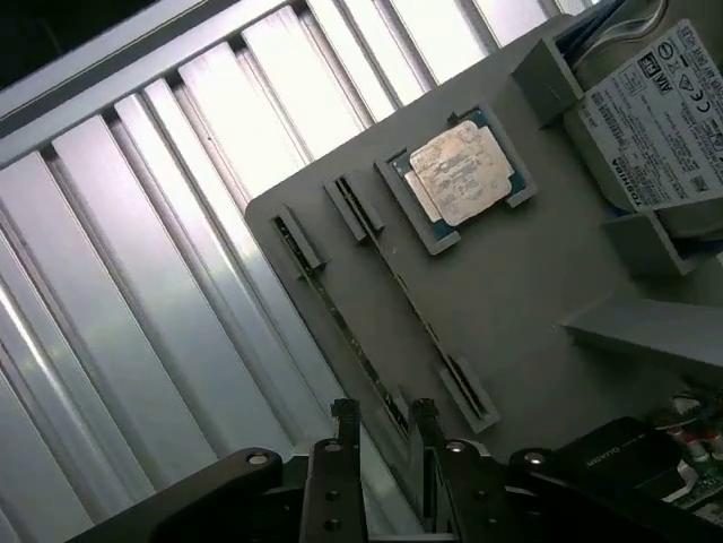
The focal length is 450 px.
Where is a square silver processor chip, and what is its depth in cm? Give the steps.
Location: (458, 174)
Endpoints: (440, 133), (486, 207)
Apparent size = sqrt((486 - 440)^2 + (207 - 133)^2) = 87 px
Actual size ≈ 4.4 cm
Distance = focal length * actual size / apparent size = 450 * 4.4 / 87 = 22.8 cm
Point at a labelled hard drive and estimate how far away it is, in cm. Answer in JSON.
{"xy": [668, 114], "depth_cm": 16.5}
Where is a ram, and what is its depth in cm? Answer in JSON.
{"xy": [340, 329], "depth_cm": 24.0}
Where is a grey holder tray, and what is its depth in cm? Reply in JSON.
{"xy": [521, 295], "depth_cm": 23.8}
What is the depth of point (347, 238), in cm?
23.8
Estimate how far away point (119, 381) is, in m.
0.24
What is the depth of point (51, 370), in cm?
24.5
